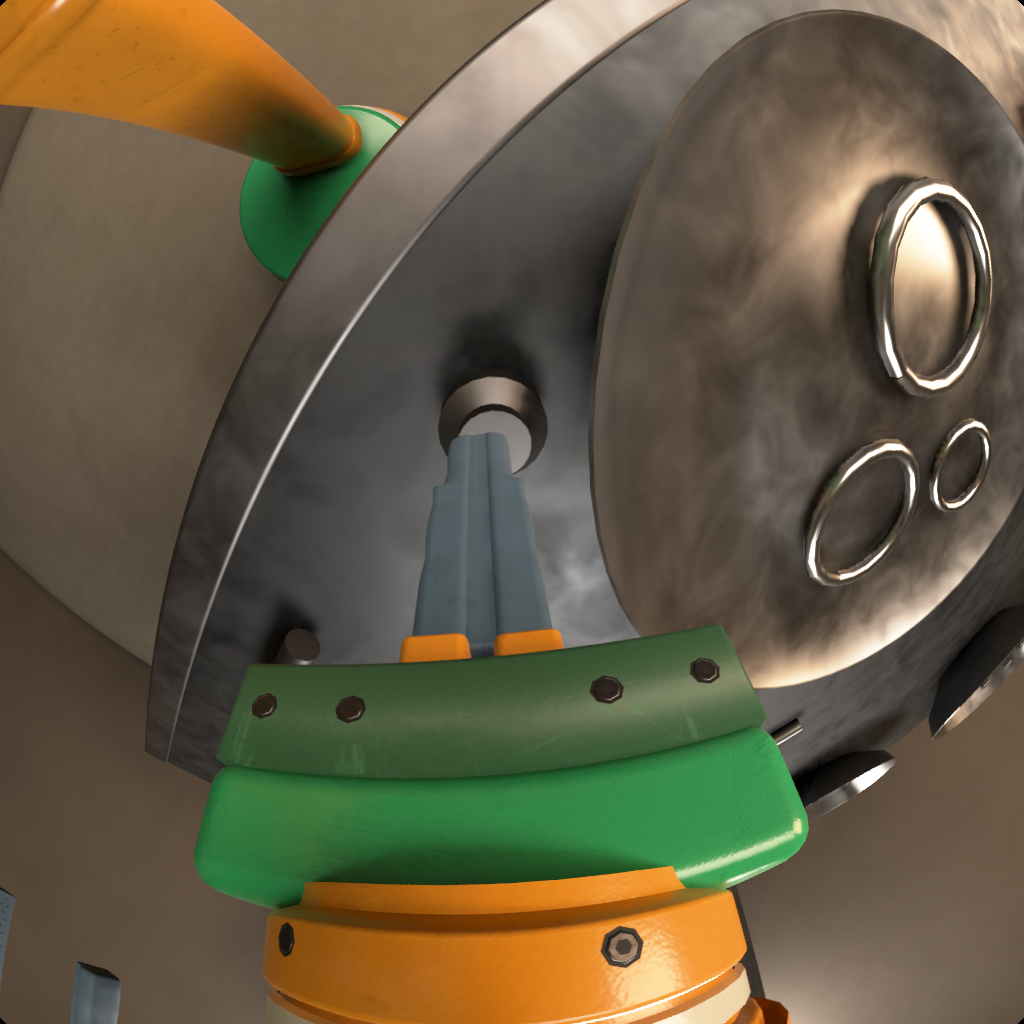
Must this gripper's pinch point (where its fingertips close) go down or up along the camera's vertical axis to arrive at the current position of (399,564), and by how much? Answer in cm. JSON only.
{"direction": "down", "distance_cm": 5.5}

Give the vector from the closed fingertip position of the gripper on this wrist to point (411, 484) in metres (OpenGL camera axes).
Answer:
(-0.042, -0.008, -0.065)

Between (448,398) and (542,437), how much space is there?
48 mm

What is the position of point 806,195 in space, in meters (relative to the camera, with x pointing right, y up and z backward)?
(0.148, 0.159, -0.141)

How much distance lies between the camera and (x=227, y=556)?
24.7 centimetres

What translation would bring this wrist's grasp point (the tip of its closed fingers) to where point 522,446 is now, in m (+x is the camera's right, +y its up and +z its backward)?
(0.017, 0.006, -0.021)

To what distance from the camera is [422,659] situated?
72 millimetres

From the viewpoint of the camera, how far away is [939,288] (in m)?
0.163

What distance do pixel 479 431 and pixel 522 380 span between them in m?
0.037

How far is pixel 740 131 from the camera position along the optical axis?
113 mm

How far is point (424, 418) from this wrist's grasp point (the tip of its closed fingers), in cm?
6.0

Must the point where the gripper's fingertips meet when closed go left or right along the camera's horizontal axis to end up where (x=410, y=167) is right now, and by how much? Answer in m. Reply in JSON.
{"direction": "left", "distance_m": 0.032}

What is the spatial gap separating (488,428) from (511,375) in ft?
0.110

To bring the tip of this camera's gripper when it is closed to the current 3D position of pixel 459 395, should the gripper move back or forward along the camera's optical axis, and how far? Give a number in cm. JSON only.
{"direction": "forward", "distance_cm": 2.2}

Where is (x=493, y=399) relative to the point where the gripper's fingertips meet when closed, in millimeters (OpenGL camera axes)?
(4, 27, -20)

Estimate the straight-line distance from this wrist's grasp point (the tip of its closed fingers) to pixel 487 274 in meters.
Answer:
0.085

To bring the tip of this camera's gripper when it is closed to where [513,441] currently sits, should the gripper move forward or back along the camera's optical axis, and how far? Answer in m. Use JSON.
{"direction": "forward", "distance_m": 0.019}

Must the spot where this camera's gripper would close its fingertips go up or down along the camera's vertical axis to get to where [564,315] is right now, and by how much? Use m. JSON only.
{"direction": "up", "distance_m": 0.070}

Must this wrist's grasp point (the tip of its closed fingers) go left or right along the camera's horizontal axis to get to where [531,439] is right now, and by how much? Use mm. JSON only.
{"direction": "right", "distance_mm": 21}

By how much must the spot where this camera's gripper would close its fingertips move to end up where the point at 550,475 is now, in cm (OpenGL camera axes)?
(3.3, -0.3, -6.8)
